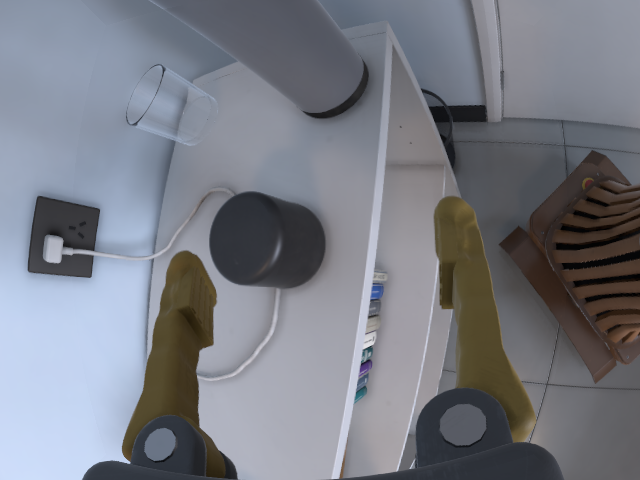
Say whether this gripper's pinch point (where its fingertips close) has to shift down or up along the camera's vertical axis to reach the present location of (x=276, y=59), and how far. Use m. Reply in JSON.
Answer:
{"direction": "up", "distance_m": 0.127}

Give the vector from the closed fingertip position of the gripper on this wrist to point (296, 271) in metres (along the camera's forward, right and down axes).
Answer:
(0.099, -0.016, 0.019)

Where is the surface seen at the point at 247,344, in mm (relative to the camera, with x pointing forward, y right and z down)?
(289, -70, 101)

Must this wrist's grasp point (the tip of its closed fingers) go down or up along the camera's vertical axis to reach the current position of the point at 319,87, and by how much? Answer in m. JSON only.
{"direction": "up", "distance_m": 0.123}

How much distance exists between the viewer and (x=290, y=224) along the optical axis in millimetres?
217

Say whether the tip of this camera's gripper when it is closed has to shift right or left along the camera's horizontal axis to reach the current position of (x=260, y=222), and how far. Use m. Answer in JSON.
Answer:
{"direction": "left", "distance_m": 0.038}

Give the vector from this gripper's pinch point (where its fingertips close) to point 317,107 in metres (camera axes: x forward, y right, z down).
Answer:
(0.118, -0.001, -0.117)

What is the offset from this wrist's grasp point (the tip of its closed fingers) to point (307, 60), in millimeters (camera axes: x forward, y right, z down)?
(62, -7, -131)

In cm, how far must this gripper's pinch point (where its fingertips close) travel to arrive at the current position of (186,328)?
6.2

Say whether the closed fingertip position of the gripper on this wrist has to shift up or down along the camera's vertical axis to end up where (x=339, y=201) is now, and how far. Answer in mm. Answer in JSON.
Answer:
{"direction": "up", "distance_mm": 36}

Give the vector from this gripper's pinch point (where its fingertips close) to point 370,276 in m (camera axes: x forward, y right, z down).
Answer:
(0.113, 0.042, 0.024)

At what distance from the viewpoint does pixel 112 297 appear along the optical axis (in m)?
0.348

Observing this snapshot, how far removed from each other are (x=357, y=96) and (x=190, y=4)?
0.161 meters

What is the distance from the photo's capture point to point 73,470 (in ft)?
0.854

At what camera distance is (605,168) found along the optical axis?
0.657 meters

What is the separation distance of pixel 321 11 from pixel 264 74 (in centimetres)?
6.3

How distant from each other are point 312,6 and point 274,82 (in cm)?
6.7

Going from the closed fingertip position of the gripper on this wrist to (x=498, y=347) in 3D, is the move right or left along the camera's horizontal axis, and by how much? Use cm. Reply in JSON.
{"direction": "right", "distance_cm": 4.2}

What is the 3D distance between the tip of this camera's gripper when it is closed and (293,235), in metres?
0.084

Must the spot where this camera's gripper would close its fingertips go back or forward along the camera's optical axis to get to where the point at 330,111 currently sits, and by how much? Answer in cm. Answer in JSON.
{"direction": "forward", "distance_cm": 12.4}
